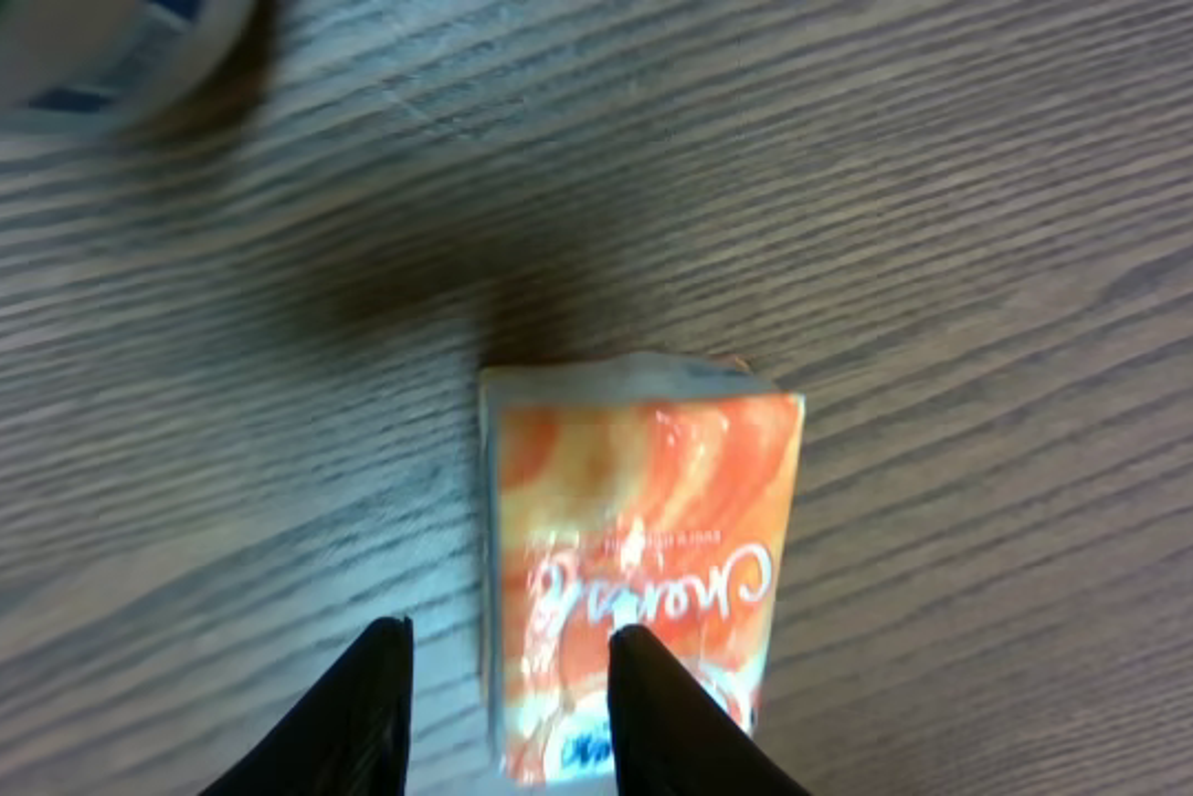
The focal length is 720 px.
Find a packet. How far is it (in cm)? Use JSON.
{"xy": [643, 441], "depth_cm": 11.2}
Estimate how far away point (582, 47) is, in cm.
11.8
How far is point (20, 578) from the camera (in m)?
0.133
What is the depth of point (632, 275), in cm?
13.1
